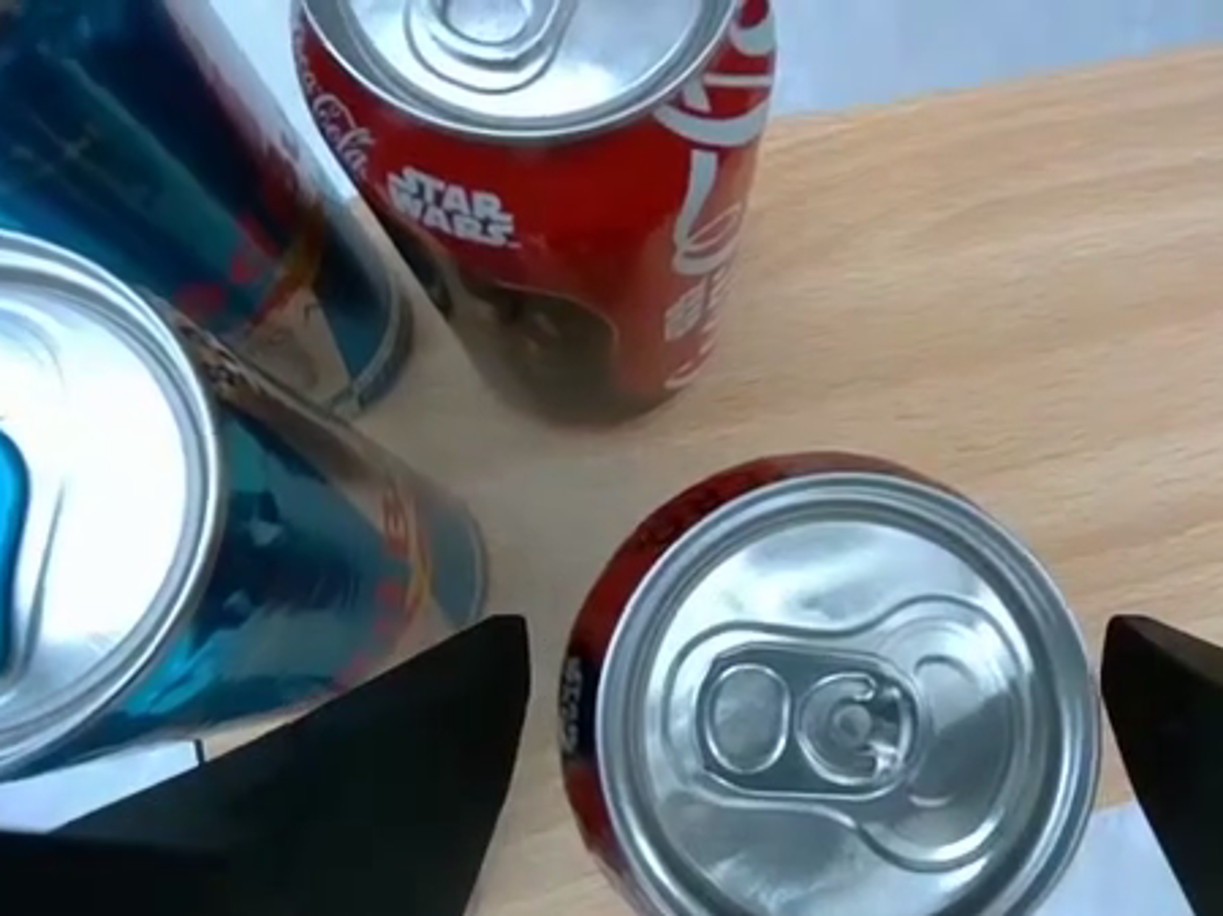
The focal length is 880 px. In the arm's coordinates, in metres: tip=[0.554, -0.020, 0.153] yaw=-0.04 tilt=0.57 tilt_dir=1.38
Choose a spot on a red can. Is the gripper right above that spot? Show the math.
Red can: at (832, 713)
Where the gripper would land: (809, 650)
Gap right in the picture: about -0.001 m
Gap up in the picture: about -0.007 m
Picture right, in the arm's axes = (cos(yaw), sin(yaw)) = (cos(-0.04), sin(-0.04)) = (0.999, -0.040)
Picture up, in the arm's axes = (-sin(yaw), cos(yaw)) = (0.040, 0.999)
Move = gap right * picture right + gap up * picture up = -0.001 * (0.999, -0.040) + (-0.007) * (0.040, 0.999) = (-0.001, -0.007) m
Target = tip + move = (0.554, -0.020) + (-0.001, -0.007) = (0.553, -0.027) m
Length of the move = sqrt((-0.001)^2 + (-0.007)^2) = 0.007 m
Lined up (within 0.02 m)? 0.007 < 0.02, so yes
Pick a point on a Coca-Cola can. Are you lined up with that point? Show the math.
Coca-Cola can: at (563, 188)
Where the gripper would land: (809, 650)
Gap right in the picture: about -0.031 m
Gap up in the picture: about 0.056 m
Picture right, in the arm's axes = (cos(yaw), sin(yaw)) = (cos(-0.04), sin(-0.04)) = (0.999, -0.040)
Picture up, in the arm's axes = (-sin(yaw), cos(yaw)) = (0.040, 0.999)
Move = gap right * picture right + gap up * picture up = -0.031 * (0.999, -0.040) + 0.056 * (0.040, 0.999) = (-0.029, 0.057) m
Target = tip + move = (0.554, -0.020) + (-0.029, 0.057) = (0.525, 0.037) m
Length of the move = sqrt((-0.029)^2 + 0.057^2) = 0.064 m
Lined up (within 0.02 m)? 0.064 >= 0.02, so no
